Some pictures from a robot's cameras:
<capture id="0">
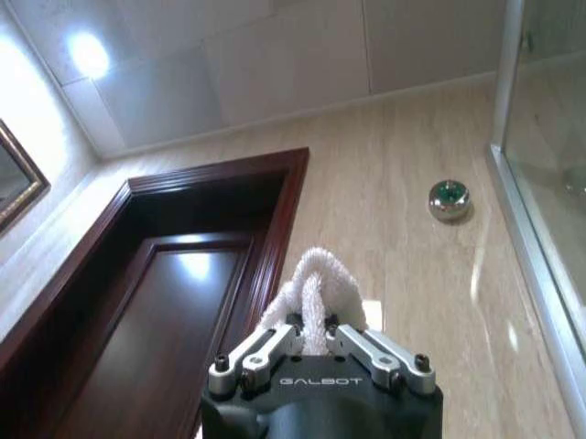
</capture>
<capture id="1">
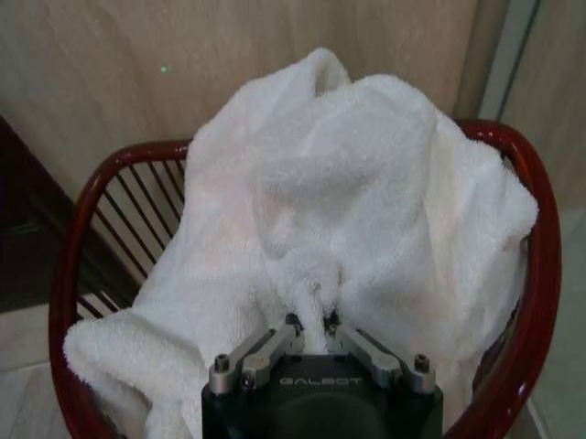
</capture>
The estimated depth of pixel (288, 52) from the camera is 1 foot.
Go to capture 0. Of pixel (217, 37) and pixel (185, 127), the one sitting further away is pixel (185, 127).
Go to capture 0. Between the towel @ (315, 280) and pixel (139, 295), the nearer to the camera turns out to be the towel @ (315, 280).
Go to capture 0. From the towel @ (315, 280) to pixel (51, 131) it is 6 feet.
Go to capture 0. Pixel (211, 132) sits 4 feet from the camera.
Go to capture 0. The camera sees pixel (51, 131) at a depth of 5 feet.
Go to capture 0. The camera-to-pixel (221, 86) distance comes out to 4 feet.
